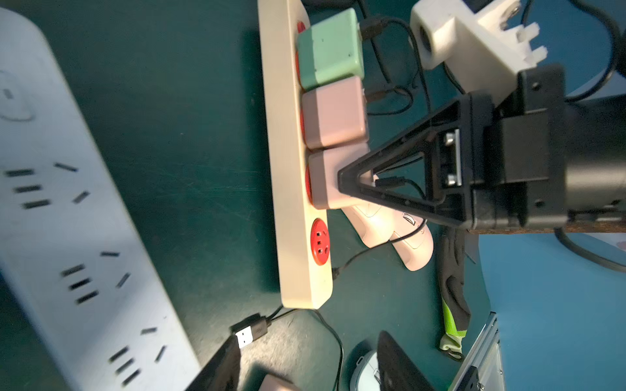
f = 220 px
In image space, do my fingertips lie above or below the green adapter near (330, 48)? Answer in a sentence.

The fingertips appear below the green adapter near (330, 48) in the image.

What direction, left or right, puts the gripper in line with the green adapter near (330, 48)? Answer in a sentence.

The side of the gripper that the green adapter near (330, 48) is on is the right.

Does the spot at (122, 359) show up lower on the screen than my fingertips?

Yes.

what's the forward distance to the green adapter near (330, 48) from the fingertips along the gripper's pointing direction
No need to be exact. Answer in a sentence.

In the pointing direction, the distance still to close between the jaws and the green adapter near (330, 48) is 12 centimetres.

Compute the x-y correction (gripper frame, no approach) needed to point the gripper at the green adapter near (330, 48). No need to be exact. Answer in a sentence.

The sideways and vertical offset from the gripper's axis to the green adapter near (330, 48) is 1 centimetre right and 11 centimetres up.

